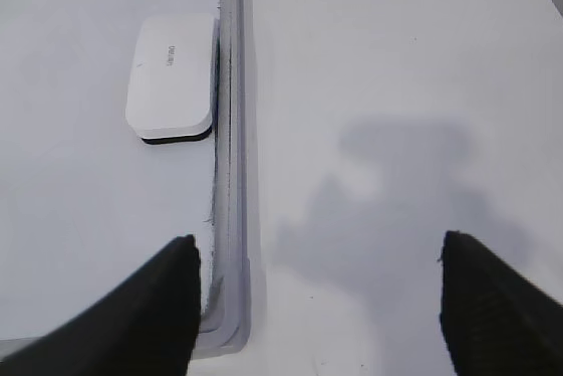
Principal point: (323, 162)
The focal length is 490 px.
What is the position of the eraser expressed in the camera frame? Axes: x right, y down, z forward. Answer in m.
(-0.114, -0.063, 0.376)
